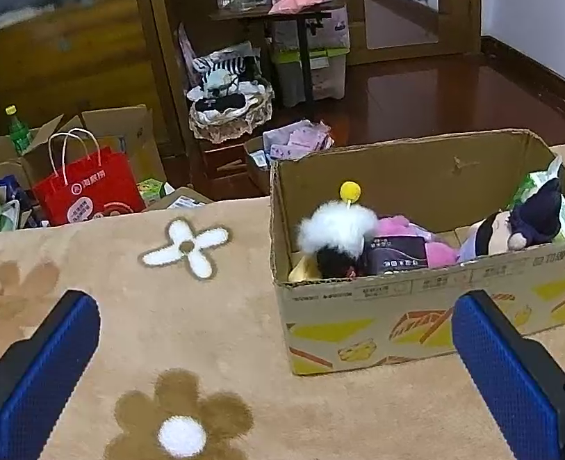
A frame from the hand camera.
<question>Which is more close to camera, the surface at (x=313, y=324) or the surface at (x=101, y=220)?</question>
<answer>the surface at (x=313, y=324)</answer>
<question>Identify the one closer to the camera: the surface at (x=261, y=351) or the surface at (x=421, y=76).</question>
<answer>the surface at (x=261, y=351)</answer>
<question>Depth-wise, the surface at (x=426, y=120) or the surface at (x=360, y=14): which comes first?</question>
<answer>the surface at (x=426, y=120)</answer>
